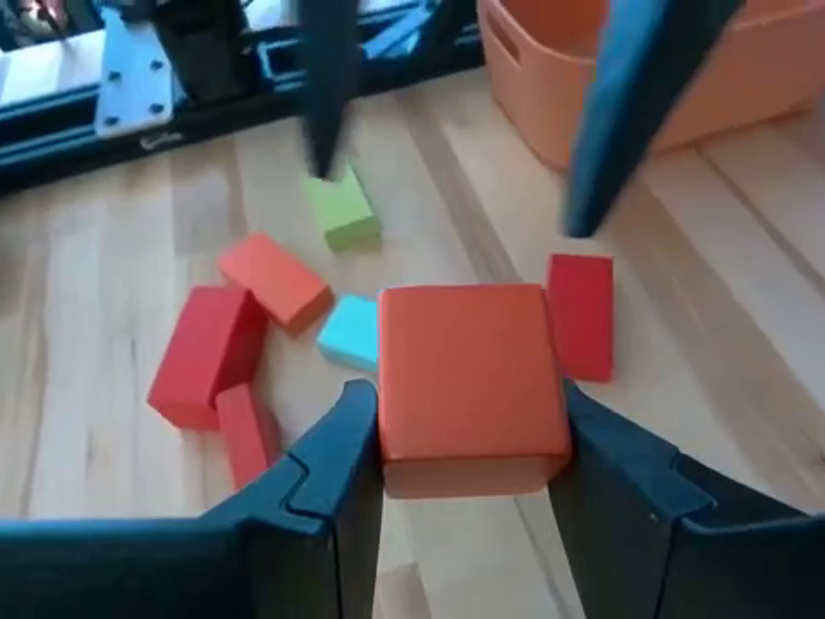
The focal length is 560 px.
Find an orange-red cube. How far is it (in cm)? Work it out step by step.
Location: (475, 387)
Edges: (379, 393), (563, 387)
Span in pixels = sqrt((563 - 379)^2 + (393 - 387)^2) = 184 px
Actual span: about 2.9 cm
Depth = focal length * actual span / span in pixels = 560 * 2.9 / 184 = 8.8 cm
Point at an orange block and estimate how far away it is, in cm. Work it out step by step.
Location: (272, 281)
Edges: (258, 301), (297, 258)
Span in pixels = sqrt((297 - 258)^2 + (301 - 258)^2) = 58 px
Actual span: about 3.0 cm
Depth = focal length * actual span / span in pixels = 560 * 3.0 / 58 = 29.0 cm
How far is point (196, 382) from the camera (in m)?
0.231
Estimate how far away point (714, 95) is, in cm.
28.6
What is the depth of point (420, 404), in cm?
8.6
